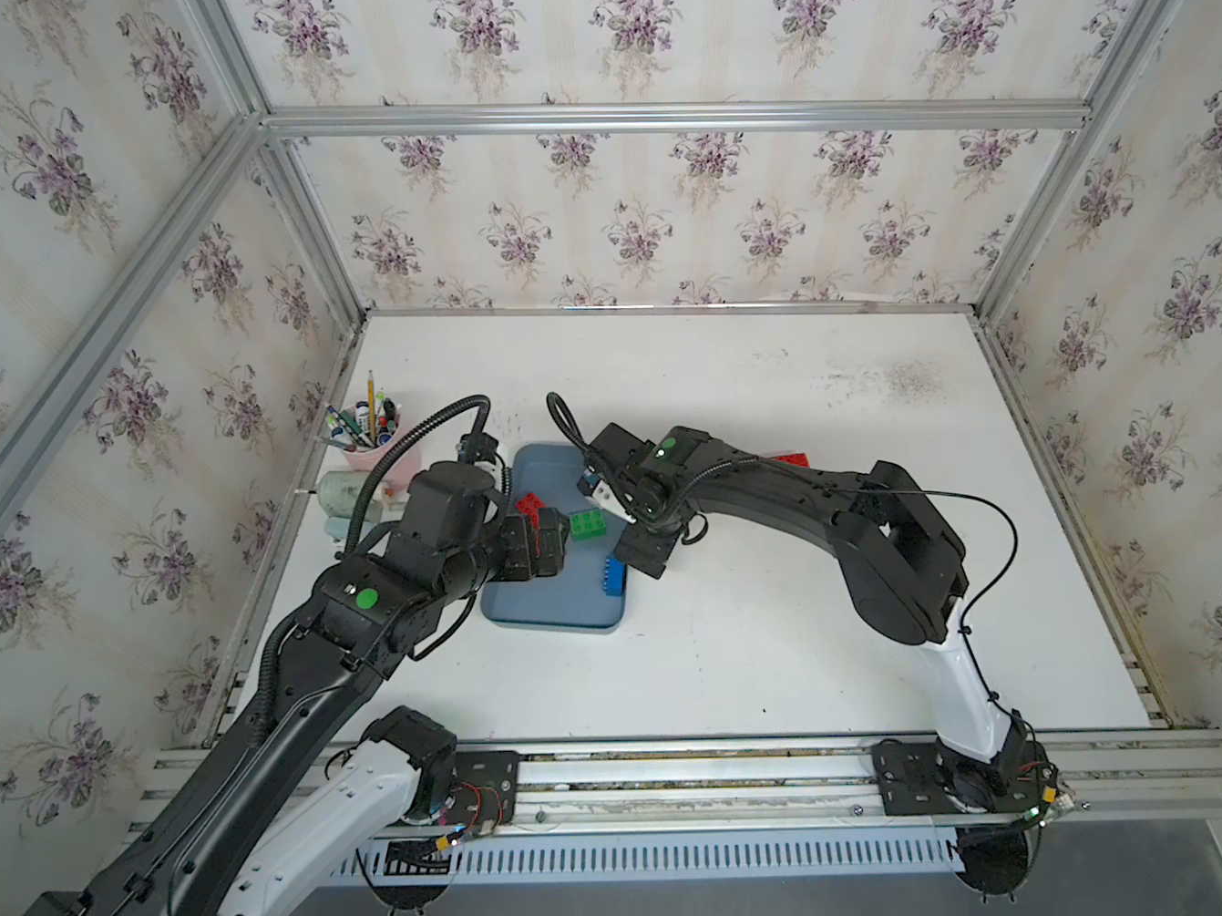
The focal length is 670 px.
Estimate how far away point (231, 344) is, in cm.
93.2
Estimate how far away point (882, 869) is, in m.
0.712
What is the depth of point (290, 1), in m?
0.859
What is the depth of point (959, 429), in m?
1.099
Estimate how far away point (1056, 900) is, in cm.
69.4
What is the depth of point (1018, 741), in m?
0.657
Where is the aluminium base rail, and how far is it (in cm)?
(750, 811), 74.0 cm
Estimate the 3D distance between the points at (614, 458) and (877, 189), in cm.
68.6
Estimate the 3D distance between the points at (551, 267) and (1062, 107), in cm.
84.4
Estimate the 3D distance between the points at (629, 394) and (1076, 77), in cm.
80.9
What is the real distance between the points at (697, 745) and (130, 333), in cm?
76.7
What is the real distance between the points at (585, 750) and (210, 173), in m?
0.849
